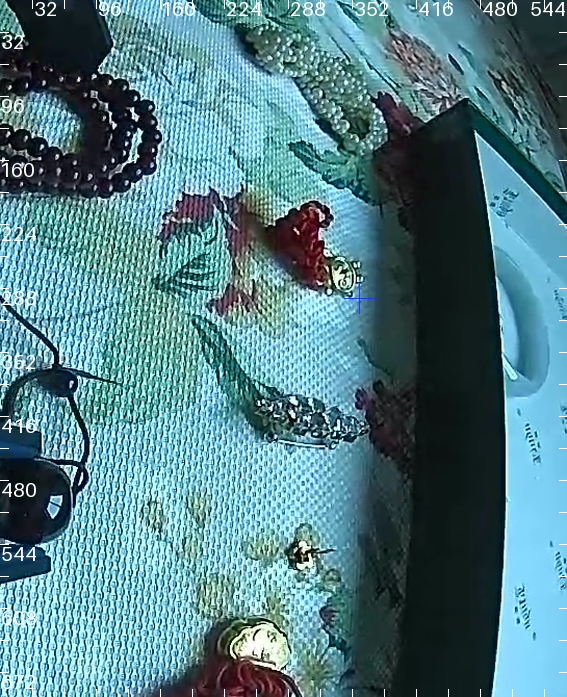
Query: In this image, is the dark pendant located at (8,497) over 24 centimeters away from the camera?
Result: nope
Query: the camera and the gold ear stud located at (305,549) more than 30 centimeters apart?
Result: nope
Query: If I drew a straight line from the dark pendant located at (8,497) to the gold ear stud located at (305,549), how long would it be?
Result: I'd say 8.4 centimeters.
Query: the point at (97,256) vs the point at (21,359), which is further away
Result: Farther: the point at (97,256)
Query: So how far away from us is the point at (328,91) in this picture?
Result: I'd say 24.0 centimeters.
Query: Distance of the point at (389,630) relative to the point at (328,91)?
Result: About 19.7 centimeters apart.
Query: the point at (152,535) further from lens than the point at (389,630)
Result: nope
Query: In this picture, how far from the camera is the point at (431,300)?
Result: Close to 23.2 centimeters.
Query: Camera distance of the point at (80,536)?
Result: It's roughly 12.7 centimeters from the lens.
